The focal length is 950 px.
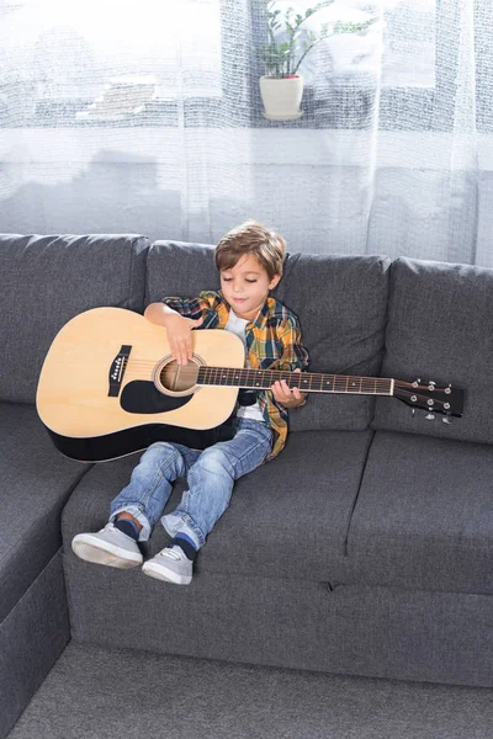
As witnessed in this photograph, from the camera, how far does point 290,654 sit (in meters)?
2.14

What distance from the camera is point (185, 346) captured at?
7.36 feet

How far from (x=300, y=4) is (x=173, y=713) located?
6.07 feet

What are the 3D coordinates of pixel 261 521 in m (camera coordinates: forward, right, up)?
(2.03, 0.03, -0.33)

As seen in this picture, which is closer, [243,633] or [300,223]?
[243,633]

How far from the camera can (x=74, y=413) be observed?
2.25m

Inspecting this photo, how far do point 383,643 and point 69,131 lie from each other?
178cm

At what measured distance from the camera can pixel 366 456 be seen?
2297 mm

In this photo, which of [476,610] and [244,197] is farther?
[244,197]

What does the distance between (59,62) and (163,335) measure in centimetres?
105

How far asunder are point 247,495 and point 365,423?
0.44m

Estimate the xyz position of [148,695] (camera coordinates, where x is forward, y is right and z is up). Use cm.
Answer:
(213, -22, -73)

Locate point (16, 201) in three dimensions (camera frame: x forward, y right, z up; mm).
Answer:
(3025, -735, 538)

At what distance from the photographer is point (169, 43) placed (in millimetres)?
2734

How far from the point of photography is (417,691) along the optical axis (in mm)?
2115

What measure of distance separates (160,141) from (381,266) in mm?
853

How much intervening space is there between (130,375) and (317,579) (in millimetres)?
651

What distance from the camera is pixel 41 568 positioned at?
2.12 metres

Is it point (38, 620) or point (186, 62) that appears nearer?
point (38, 620)

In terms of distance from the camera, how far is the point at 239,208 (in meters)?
2.84

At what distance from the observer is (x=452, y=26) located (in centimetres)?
250
